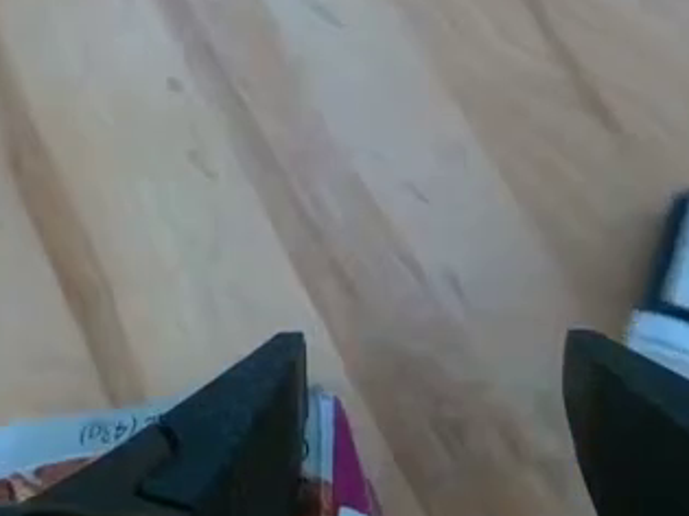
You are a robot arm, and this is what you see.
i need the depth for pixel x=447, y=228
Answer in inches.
The range from the camera to pixel x=447, y=228 is 5.6 inches.
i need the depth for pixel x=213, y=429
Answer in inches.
The range from the camera to pixel x=213, y=429 is 2.9 inches.
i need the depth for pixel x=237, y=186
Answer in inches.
The range from the camera to pixel x=237, y=186 is 6.0 inches.
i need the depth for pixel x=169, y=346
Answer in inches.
The range from the camera to pixel x=169, y=346 is 5.8 inches.
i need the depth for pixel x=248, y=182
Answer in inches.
The range from the camera to pixel x=248, y=182 is 5.9 inches.
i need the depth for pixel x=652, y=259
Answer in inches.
The range from the camera to pixel x=652, y=259 is 5.3 inches.
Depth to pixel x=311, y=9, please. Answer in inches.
Pixel x=311, y=9 has a depth from the camera of 6.1 inches.
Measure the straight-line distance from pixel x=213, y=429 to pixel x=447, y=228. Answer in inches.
Measured point to point, pixel x=213, y=429 and pixel x=447, y=228 are 3.1 inches apart.
